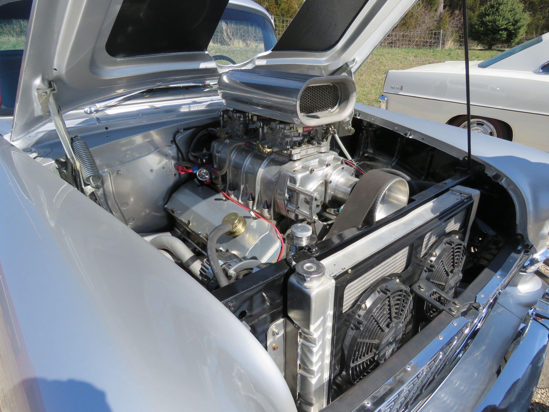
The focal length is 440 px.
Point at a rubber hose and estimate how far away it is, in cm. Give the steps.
Location: (214, 253)
Endpoints: (217, 226), (220, 287)
Size in pixels = sqrt((220 - 217)**2 + (287 - 226)**2) = 61 px
Physical size ~ 17.8 cm
Depth = focal length * physical size / size in pixels = 440 * 17.8 / 61 = 128.4 cm
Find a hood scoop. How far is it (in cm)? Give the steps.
Location: (289, 95)
Endpoints: (217, 88), (354, 102)
Size in pixels = sqrt((354 - 217)**2 + (102 - 88)**2) = 138 px
Physical size ~ 48.7 cm
Depth = focal length * physical size / size in pixels = 440 * 48.7 / 138 = 155.3 cm
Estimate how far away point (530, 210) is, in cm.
148.3
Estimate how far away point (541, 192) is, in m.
1.50
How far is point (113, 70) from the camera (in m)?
1.66
